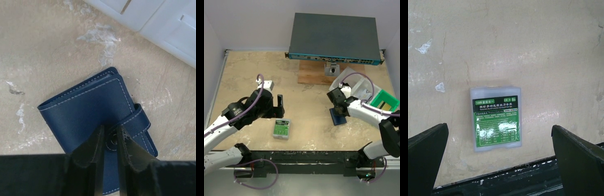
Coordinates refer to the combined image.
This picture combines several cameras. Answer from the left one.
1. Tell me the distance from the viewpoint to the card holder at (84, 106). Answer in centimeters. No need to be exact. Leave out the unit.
15
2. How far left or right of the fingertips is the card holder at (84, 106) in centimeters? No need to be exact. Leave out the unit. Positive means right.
-2
